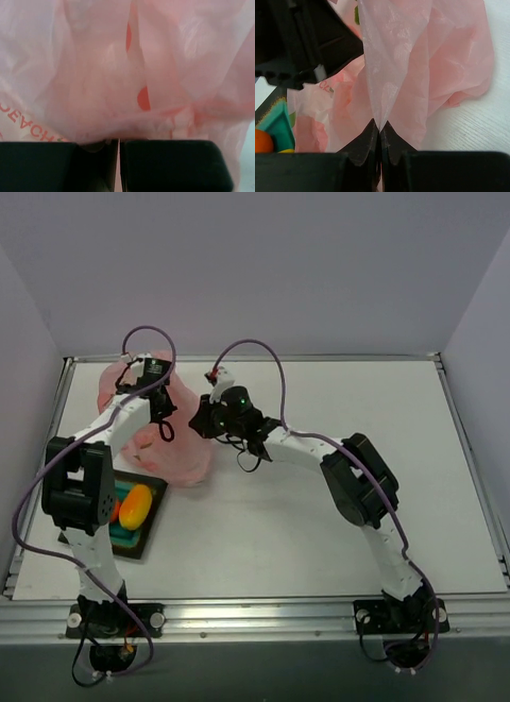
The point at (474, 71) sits 211 mm from the camera.
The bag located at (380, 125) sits 120 mm from the camera.
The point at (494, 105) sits 201 mm from the camera.
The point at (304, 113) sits 252 mm from the camera.
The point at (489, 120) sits 199 mm from the camera.
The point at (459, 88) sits 208 mm from the camera.
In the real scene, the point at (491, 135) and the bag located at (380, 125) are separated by 138 mm, point to point.
